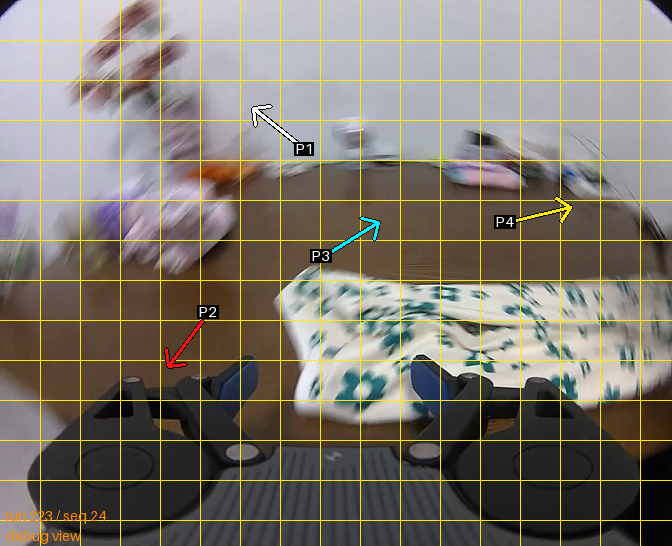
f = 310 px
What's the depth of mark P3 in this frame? 45.5 centimetres
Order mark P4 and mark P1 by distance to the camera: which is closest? mark P4
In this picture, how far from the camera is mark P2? 24.9 centimetres
